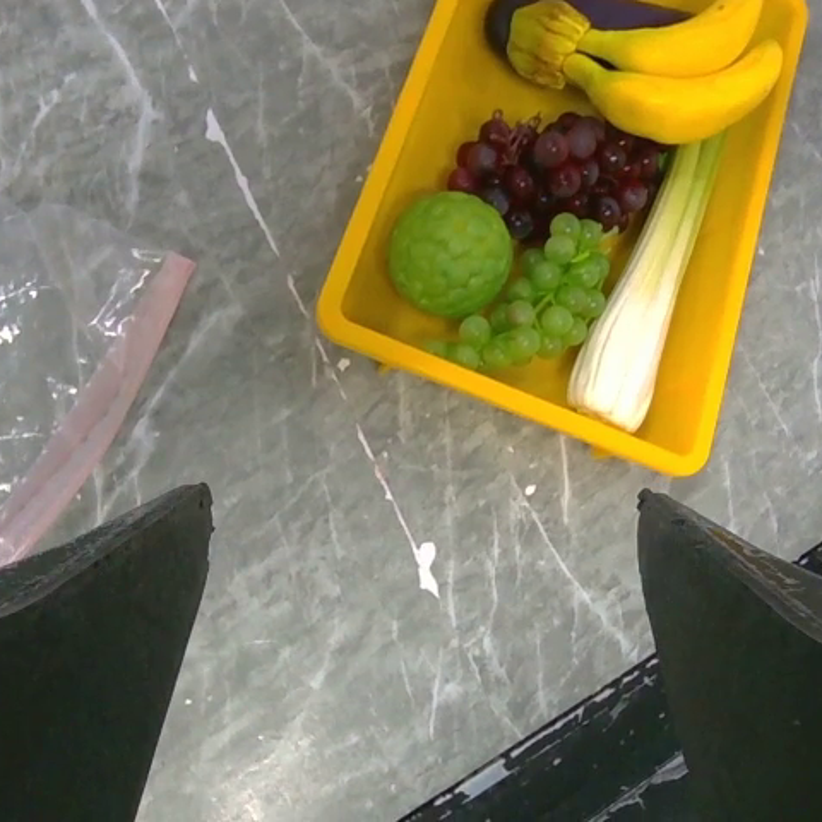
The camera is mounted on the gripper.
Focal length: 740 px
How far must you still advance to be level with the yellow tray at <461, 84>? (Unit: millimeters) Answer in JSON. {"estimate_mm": 411}
